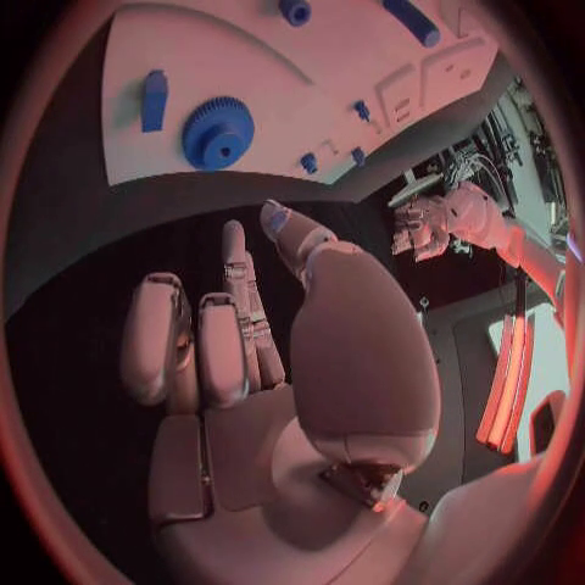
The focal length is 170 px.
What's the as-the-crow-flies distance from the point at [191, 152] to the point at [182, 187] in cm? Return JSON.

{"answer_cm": 6.7}

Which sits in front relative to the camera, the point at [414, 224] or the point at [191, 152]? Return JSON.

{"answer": "point at [191, 152]"}

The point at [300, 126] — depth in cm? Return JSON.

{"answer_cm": 14.9}

